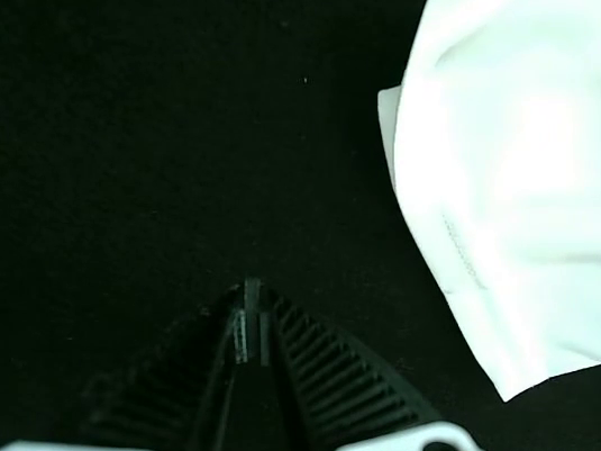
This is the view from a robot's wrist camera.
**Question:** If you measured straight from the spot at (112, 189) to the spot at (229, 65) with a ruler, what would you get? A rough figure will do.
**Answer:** ~2 in

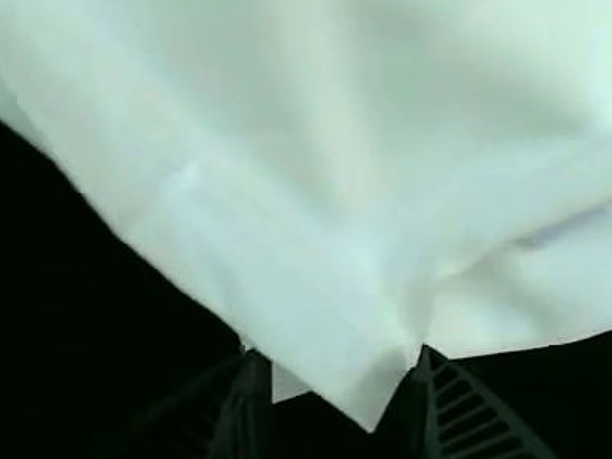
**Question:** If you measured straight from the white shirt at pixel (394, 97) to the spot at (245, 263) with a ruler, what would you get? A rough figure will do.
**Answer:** ~2 in

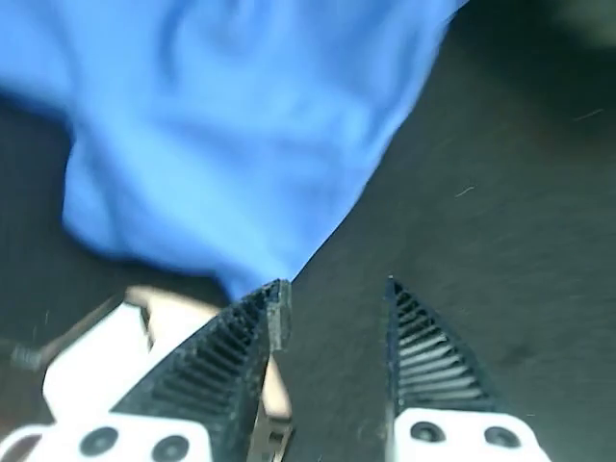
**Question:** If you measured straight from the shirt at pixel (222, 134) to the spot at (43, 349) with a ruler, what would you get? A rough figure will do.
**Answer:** ~6 in

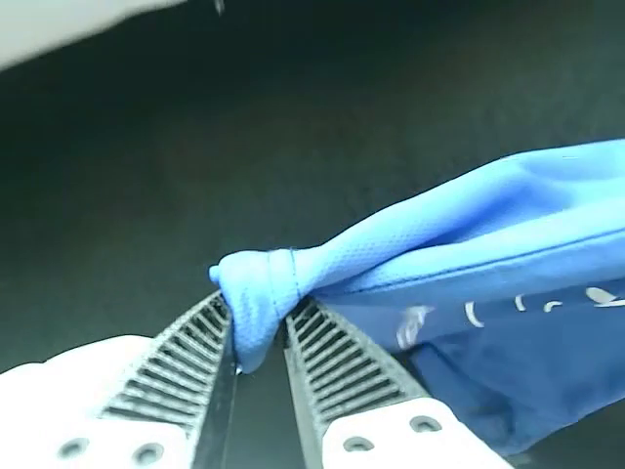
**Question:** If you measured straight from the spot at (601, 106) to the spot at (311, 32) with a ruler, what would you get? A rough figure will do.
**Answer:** ~11 in

